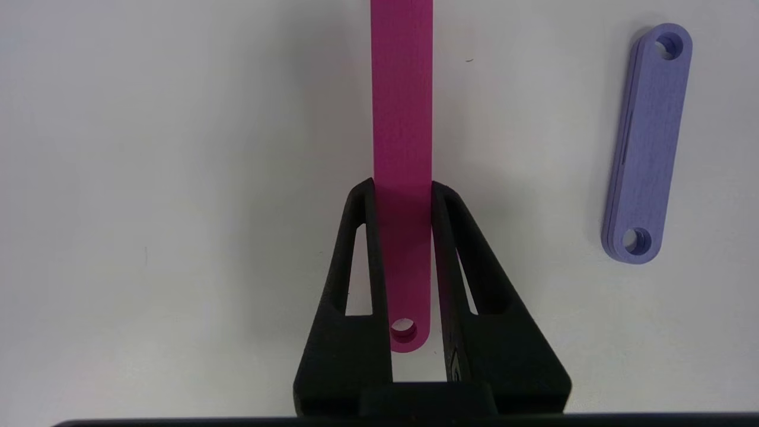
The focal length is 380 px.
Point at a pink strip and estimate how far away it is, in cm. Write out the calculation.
Position in the image: (401, 16)
Opposite edges: (374, 176), (431, 176)
Span in the image = 431 - 374 = 57 px
Physical span ≈ 1.7 cm
Distance = focal length * physical span / span in the image = 380 * 1.7 / 57 = 11.3 cm
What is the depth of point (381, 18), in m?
0.105
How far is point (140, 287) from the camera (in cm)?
14.3
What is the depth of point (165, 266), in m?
0.143
